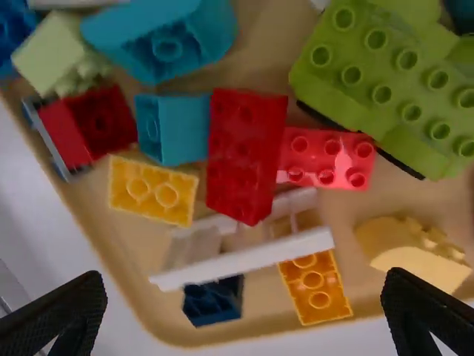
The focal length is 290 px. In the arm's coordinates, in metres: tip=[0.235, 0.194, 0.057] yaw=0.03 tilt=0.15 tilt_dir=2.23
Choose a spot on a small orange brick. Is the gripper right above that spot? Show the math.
Small orange brick: at (316, 288)
Going straight down, the gripper lands at: (253, 217)
Offset right in the picture ≈ 0.036 m
Offset up in the picture ≈ -0.052 m
Picture right, in the arm's axes = (cos(yaw), sin(yaw)) = (cos(0.03), sin(0.03)) = (1.000, 0.030)
Picture up, in the arm's axes = (-sin(yaw), cos(yaw)) = (-0.030, 1.000)
Move = offset right × picture right + offset up × picture up = 0.036 × (1.000, 0.030) + (-0.052) × (-0.030, 1.000) = (0.038, -0.051) m
New position = tip + move = (0.235, 0.194) + (0.038, -0.051) = (0.273, 0.143) m
Length of the move = √(0.038² + (-0.051)²) = 0.064 m
Lined up (within 0.02 m)? 0.064 ≥ 0.02, so no
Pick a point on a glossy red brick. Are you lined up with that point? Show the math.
Glossy red brick: at (246, 156)
Going straight down, the gripper lands at: (253, 217)
Offset right in the picture ≈ -0.004 m
Offset up in the picture ≈ 0.030 m
Picture right, in the arm's axes = (cos(yaw), sin(yaw)) = (cos(0.03), sin(0.03)) = (1.000, 0.030)
Picture up, in the arm's axes = (-sin(yaw), cos(yaw)) = (-0.030, 1.000)
Move = offset right × picture right + offset up × picture up = -0.004 × (1.000, 0.030) + 0.030 × (-0.030, 1.000) = (-0.005, 0.030) m
New position = tip + move = (0.235, 0.194) + (-0.005, 0.030) = (0.230, 0.224) m
Length of the move = √((-0.005)² + 0.030²) = 0.030 m
Lined up (within 0.02 m)? 0.030 ≥ 0.02, so no
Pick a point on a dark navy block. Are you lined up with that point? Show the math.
Dark navy block: at (213, 300)
Going straight down, the gripper lands at: (253, 217)
Offset right in the picture ≈ -0.023 m
Offset up in the picture ≈ -0.053 m
Picture right, in the arm's axes = (cos(yaw), sin(yaw)) = (cos(0.03), sin(0.03)) = (1.000, 0.030)
Picture up, in the arm's axes = (-sin(yaw), cos(yaw)) = (-0.030, 1.000)
Move = offset right × picture right + offset up × picture up = -0.023 × (1.000, 0.030) + (-0.053) × (-0.030, 1.000) = (-0.021, -0.054) m
New position = tip + move = (0.235, 0.194) + (-0.021, -0.054) = (0.214, 0.140) m
Length of the move = √((-0.021)² + (-0.054)²) = 0.058 m
Lined up (within 0.02 m)? 0.058 ≥ 0.02, so no
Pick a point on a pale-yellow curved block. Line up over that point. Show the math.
Pale-yellow curved block: at (415, 253)
Going straight down, the gripper lands at: (253, 217)
Offset right in the picture ≈ 0.083 m
Offset up in the picture ≈ -0.022 m
Picture right, in the arm's axes = (cos(yaw), sin(yaw)) = (cos(0.03), sin(0.03)) = (1.000, 0.030)
Picture up, in the arm's axes = (-sin(yaw), cos(yaw)) = (-0.030, 1.000)
Move = offset right × picture right + offset up × picture up = 0.083 × (1.000, 0.030) + (-0.022) × (-0.030, 1.000) = (0.084, -0.020) m
New position = tip + move = (0.235, 0.194) + (0.084, -0.020) = (0.319, 0.174) m
Length of the move = √(0.084² + (-0.020)²) = 0.086 m
Lined up to begin with (within 0.02 m)? 0.086 ≥ 0.02, so no
